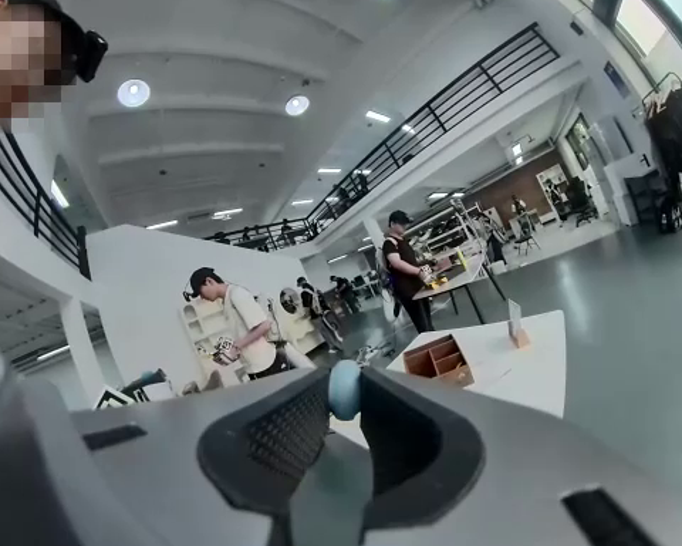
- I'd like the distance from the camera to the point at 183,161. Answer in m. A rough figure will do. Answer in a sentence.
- The camera is 4.5m from the point at 183,161.
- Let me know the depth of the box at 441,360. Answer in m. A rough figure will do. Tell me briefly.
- Roughly 0.6m.
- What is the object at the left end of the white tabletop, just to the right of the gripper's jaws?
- It is a brown open-topped organizer with several compartments.
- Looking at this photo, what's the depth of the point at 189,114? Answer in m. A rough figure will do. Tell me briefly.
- Around 3.5m.
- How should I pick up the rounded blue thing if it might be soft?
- Close the jaws gently around its middle and stop once it is held steady, so it isn't squashed.
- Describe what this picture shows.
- A wide-angle view from a gripper shows a large, bright workshop with a balcony, where several people in caps are standing and working at tables and shelves.
